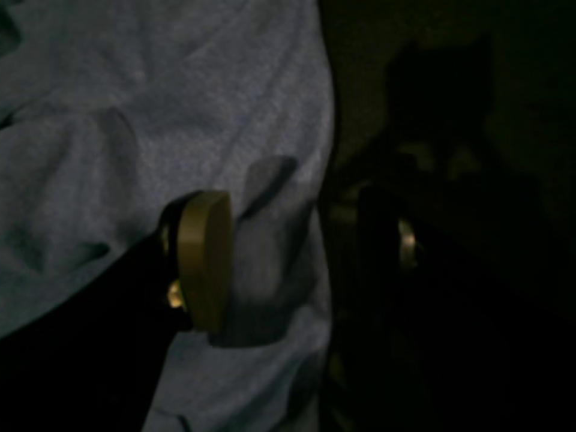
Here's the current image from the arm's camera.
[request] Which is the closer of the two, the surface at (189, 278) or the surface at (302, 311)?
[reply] The surface at (189, 278).
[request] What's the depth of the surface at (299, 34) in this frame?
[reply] 0.150 m.
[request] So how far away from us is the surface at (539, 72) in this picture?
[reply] 0.131 m.
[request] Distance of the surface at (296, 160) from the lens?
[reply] 0.140 m.
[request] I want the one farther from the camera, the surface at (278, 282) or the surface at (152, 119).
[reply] The surface at (152, 119).
